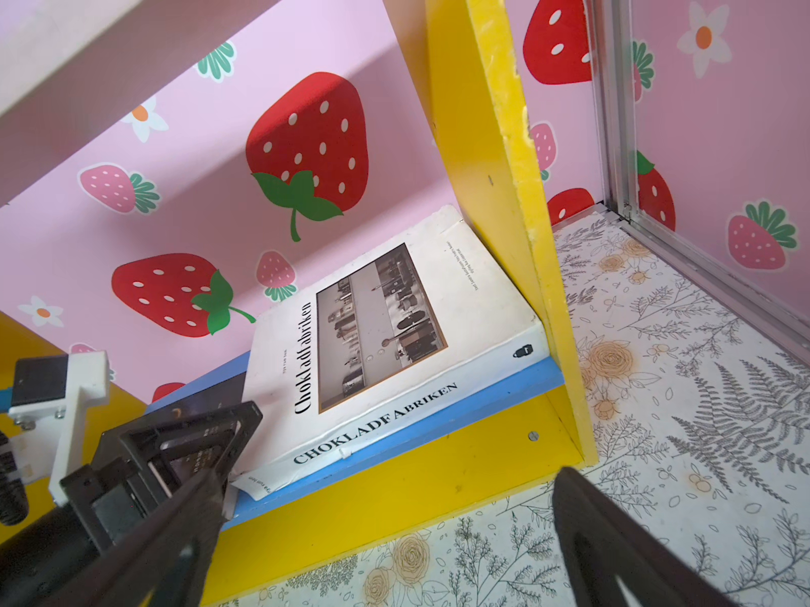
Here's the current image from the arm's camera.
Question: In a straight line, how far is the thick white book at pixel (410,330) from the fingertips? [centimeters]
Answer: 17.8 centimetres

Question: Does the blue board at pixel (539,378) lie on the left-hand or right-hand side of the gripper?
Answer: right

Question: What forward distance along the tool axis separates the fingertips from the blue board at pixel (539,378)? [centimeters]
Answer: 12.3 centimetres

